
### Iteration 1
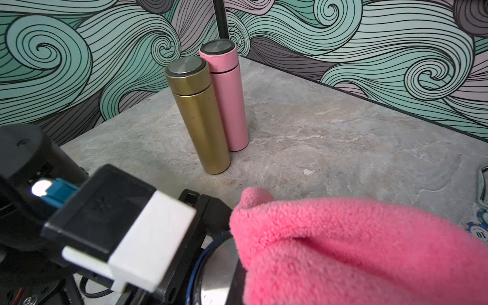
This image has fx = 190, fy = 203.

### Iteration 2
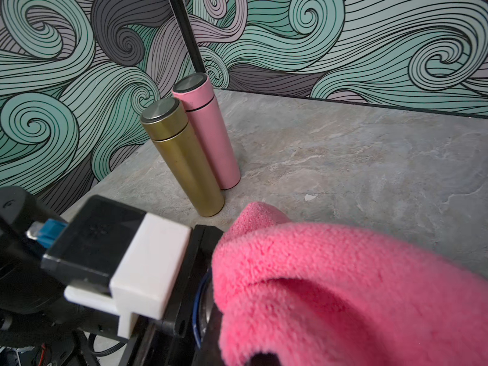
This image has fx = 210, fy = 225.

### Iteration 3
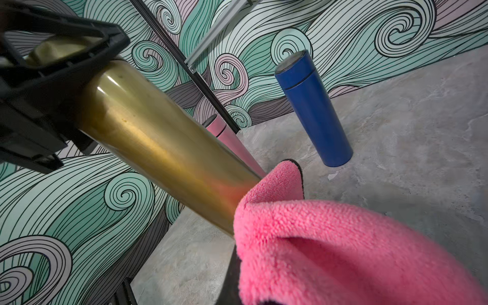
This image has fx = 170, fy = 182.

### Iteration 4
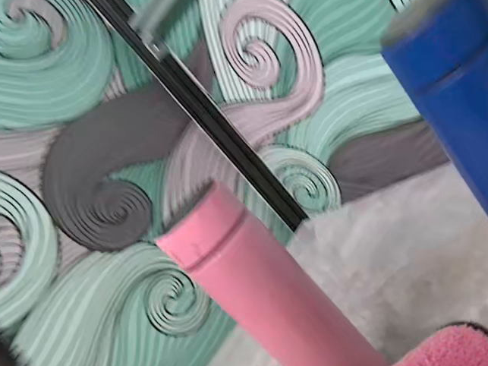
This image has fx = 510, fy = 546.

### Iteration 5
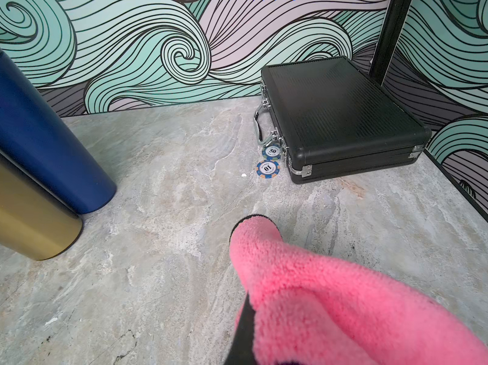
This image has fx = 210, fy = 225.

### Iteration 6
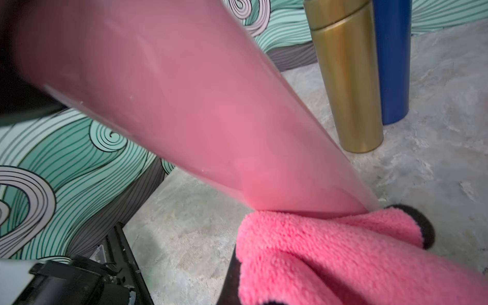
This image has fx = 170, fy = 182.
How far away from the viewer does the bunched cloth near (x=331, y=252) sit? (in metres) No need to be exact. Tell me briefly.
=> 0.06 meters.
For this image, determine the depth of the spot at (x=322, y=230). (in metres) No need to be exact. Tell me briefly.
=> Looks like 0.07 meters.
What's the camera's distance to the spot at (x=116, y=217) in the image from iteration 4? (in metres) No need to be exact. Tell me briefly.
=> Close to 0.83 meters.
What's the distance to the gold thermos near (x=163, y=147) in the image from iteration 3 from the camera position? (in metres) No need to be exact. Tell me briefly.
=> 0.13 meters, roughly.
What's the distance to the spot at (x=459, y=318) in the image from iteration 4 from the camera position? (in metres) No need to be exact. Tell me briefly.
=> Around 0.41 meters.
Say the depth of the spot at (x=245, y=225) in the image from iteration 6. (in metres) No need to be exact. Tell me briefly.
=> I'd say 0.08 meters.
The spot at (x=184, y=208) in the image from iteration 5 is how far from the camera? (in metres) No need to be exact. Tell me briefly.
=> It's roughly 0.32 meters from the lens.
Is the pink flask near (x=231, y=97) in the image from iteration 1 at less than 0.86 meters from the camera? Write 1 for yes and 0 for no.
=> 1
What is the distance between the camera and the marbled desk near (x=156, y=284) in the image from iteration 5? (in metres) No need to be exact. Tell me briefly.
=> I'd estimate 0.25 meters.
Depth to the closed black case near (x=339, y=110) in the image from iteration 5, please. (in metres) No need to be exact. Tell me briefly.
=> Depth: 0.33 meters.
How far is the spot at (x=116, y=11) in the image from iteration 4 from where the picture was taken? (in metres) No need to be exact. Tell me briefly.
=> Approximately 0.88 meters.
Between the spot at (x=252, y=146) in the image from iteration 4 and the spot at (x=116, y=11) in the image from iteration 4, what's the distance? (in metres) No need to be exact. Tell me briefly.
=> My estimate is 0.28 meters.
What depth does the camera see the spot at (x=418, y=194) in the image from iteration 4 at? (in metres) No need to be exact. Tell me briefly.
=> Its depth is about 0.66 meters.
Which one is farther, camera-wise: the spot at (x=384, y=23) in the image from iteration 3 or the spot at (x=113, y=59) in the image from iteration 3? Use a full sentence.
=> I think the spot at (x=384, y=23) in the image from iteration 3.
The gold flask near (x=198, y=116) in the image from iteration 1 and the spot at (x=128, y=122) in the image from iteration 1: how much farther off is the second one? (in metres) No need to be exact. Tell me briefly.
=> Just about 0.27 meters.
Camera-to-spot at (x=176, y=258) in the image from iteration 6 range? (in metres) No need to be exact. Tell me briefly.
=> Looks like 0.35 meters.
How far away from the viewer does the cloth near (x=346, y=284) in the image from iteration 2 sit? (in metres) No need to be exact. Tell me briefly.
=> Somewhere near 0.06 meters.
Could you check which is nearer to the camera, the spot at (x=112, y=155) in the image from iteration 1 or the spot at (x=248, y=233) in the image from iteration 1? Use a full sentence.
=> The closer one is the spot at (x=248, y=233) in the image from iteration 1.
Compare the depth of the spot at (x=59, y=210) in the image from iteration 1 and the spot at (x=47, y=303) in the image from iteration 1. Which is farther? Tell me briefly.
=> Probably the spot at (x=47, y=303) in the image from iteration 1.
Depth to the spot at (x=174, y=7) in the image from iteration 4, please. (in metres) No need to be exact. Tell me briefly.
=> 0.84 meters, roughly.
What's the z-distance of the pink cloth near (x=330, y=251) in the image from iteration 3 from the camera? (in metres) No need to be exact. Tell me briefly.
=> 0.06 meters or so.
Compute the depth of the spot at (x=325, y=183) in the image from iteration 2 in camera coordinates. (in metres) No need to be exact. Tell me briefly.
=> I'd estimate 0.42 meters.
